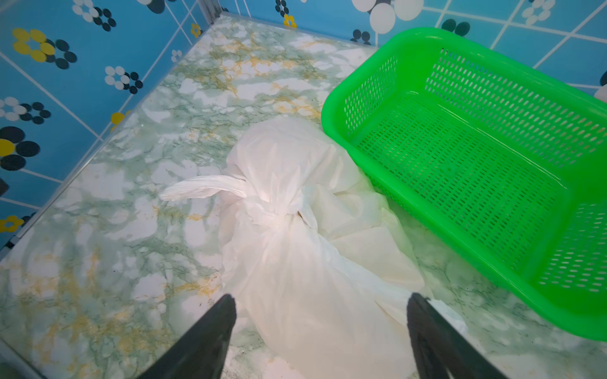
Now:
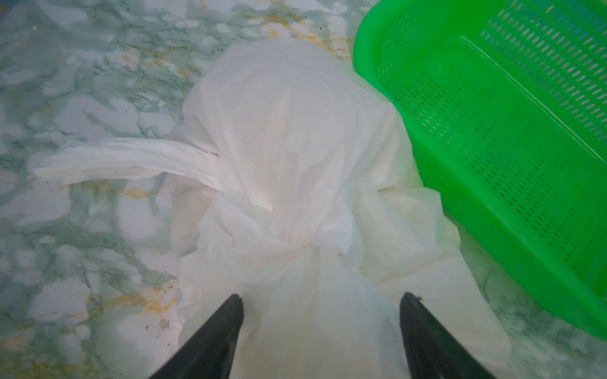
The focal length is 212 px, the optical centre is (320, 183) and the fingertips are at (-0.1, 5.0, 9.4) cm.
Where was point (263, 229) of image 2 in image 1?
[265, 209]
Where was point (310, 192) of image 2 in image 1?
[285, 189]
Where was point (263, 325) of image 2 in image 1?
[263, 260]
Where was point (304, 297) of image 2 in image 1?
[283, 238]
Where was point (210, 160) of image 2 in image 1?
[241, 183]
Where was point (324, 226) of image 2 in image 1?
[291, 203]
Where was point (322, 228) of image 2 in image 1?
[290, 204]
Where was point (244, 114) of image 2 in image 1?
[256, 158]
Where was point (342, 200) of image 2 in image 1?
[301, 191]
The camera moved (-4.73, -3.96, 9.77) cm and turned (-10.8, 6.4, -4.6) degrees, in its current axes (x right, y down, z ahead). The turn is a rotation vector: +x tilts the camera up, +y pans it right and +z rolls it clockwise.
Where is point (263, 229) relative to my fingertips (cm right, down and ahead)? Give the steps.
Same point in image 1: (265, 209)
Lens distortion: small
Corrected for the turn = (265, 209) rotated by (10.8, -6.4, 4.6) degrees = (239, 163)
Disparity in y = 163 - 229 = -66 px
Pixels from centre = 163 - 183 = -20 px
Depth = (focal length · move down - pixels from centre · move ahead) / disparity = (212 · (-3.96) - (-20) · 9.77) / (-66) = (-839.52 - (-195.4)) / (-66) = -644.12 / (-66) = 9.8 cm
Right of the camera = (x - centre x) · depth / focal length = (263 - 320) · 9.8 / 212 = -2.6 cm
Down from the camera = (y - centre y) · depth / focal length = (229 - 183) · 9.8 / 212 = 2.1 cm
From the fingertips = (right, down, depth) - fingertips = (-2.6, 2.1, 9.8) - (-0.1, 5.0, 9.4) = (-2.5, -2.9, 0.4) cm
Between the fingers? no
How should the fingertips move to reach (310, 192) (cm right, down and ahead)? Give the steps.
Same point in image 1: (285, 189)
Lens distortion: small
Corrected for the turn = (285, 189) rotated by (10.8, -6.4, 4.6) degrees = (261, 144)
Disparity in x = 261 - 310 = -49 px
Pixels from centre = 261 - 320 = -59 px
Depth = (focal length · move right - pixels from centre · move ahead) / disparity = (212 · (-4.73) - (-59) · 9.77) / (-49) = (-1002.76 - (-576.43)) / (-49) = -426.33 / (-49) = 8.7 cm
Right of the camera = (x - centre x) · depth / focal length = (310 - 320) · 8.7 / 212 = -0.4 cm
Down from the camera = (y - centre y) · depth / focal length = (192 - 183) · 8.7 / 212 = 0.4 cm
From the fingertips = (right, down, depth) - fingertips = (-0.4, 0.4, 8.7) - (-0.1, 5.0, 9.4) = (-0.3, -4.6, -0.7) cm
Between the fingers? no
